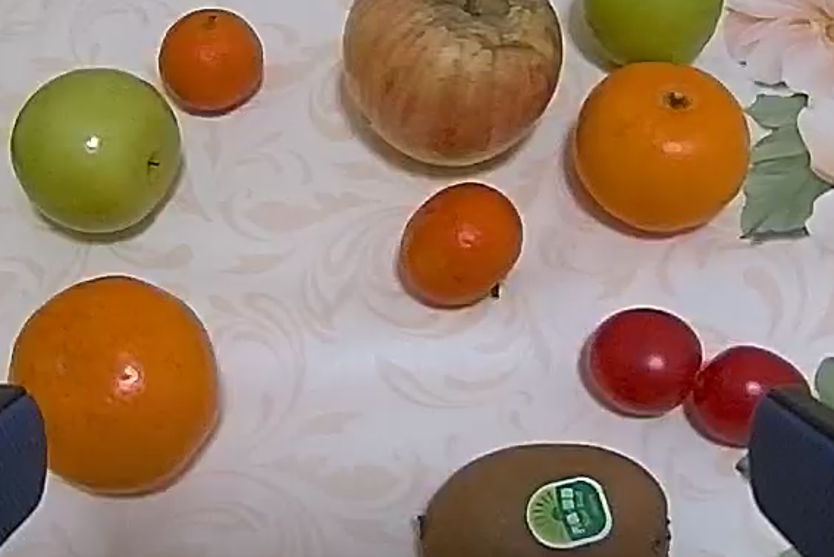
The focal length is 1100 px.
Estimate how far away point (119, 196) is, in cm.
33.7
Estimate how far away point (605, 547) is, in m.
0.259
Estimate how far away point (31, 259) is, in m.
0.355
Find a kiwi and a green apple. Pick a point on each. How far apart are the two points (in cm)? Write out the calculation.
Kiwi: pixel (544, 531), depth ≈ 26.2 cm
Green apple: pixel (96, 140), depth ≈ 33.3 cm
Difference in the image plane ≈ 16.4 cm
Depth difference = 33.3 - 26.2 = 7.1 cm
Total distance = sqrt(difference in the image plane^2 + depth difference^2) = sqrt(16.4^2 + 7.1^2) = 17.9 cm
